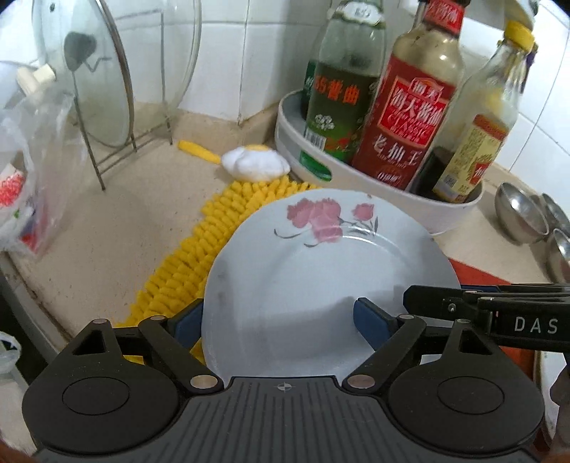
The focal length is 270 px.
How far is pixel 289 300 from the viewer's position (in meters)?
0.15

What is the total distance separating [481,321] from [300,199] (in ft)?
0.43

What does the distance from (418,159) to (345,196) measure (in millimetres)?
88

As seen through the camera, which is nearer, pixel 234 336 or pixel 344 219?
pixel 234 336

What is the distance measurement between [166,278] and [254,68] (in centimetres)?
24.3

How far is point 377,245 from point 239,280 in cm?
9.5

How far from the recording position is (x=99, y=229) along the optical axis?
213 millimetres

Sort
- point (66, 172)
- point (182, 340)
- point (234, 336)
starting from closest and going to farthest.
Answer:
1. point (182, 340)
2. point (234, 336)
3. point (66, 172)

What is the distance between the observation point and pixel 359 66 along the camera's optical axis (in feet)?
0.60

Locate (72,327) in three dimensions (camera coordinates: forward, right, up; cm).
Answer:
(15.2, -16.4, -6.6)

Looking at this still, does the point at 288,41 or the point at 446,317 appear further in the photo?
the point at 288,41

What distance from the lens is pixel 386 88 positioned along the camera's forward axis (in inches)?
6.86

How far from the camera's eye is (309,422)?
0.05m

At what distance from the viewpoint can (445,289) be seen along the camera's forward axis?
123 mm

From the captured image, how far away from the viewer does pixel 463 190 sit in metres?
0.23

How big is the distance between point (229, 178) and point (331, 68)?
0.15 meters

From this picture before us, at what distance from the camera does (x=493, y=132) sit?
0.554 ft

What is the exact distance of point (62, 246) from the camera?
19.3 centimetres

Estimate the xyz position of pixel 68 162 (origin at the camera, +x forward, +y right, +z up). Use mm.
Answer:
(186, -206, 77)

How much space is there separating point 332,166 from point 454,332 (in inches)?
7.41

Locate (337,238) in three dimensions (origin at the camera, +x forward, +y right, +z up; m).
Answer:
(0.174, 0.036, 0.003)

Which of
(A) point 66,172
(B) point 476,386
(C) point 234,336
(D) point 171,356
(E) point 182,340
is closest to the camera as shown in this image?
(B) point 476,386
